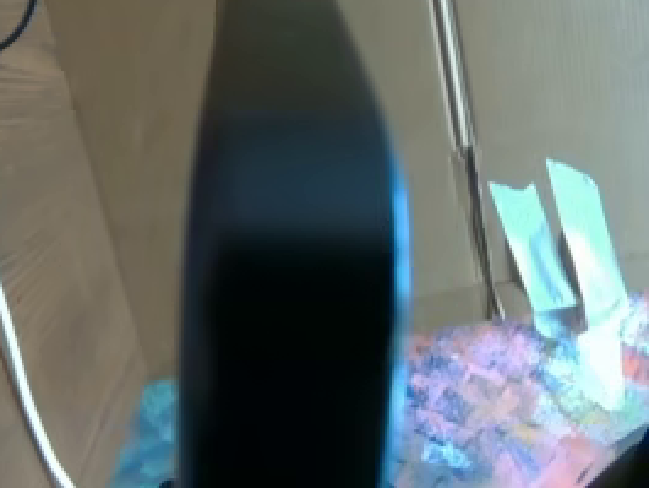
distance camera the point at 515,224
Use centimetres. 99.7cm from the camera.
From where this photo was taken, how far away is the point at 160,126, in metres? Around 0.941m.
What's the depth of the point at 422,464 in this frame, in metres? Roughly 1.083m.
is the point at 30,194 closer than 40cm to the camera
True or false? false
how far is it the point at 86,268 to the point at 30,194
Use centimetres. Looks like 14.7cm.
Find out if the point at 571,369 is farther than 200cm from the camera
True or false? false
